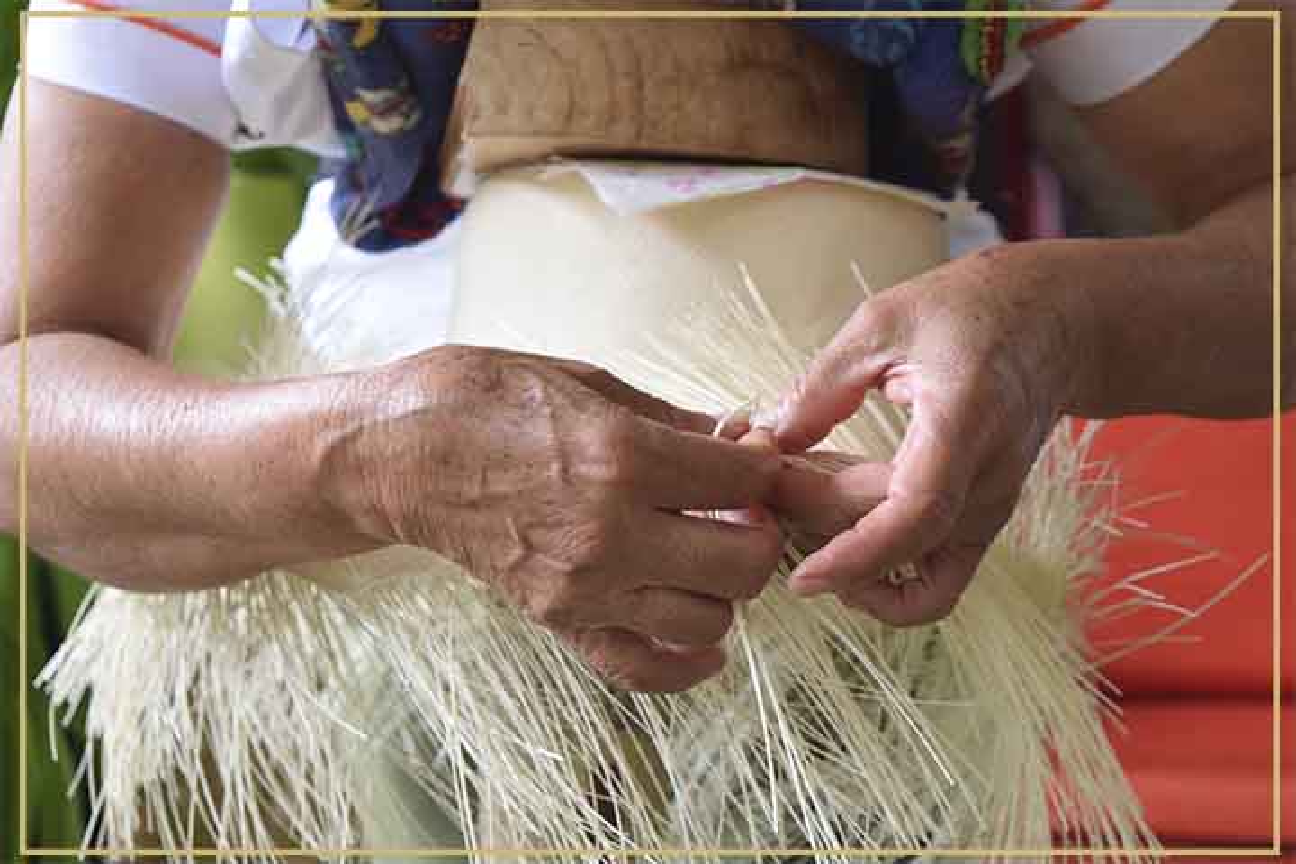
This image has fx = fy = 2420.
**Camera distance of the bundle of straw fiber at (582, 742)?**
I'd say 828mm.

